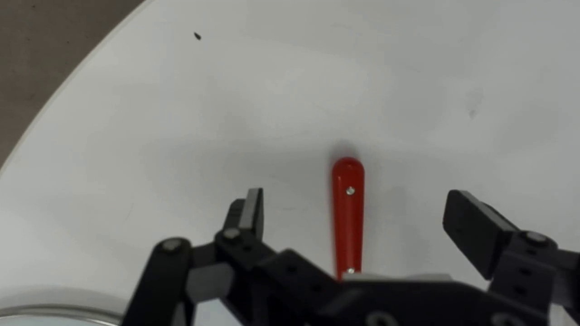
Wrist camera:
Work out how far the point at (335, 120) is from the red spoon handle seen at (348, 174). About 3.0 cm
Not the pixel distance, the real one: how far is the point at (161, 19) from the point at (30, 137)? About 9.0 cm
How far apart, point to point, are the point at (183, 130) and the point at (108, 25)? About 86.3 cm
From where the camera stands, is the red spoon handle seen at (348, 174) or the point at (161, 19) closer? The point at (161, 19)
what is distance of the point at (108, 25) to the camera About 85.3 cm
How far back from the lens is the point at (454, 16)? About 16.4 cm
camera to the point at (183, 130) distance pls About 17.2 cm
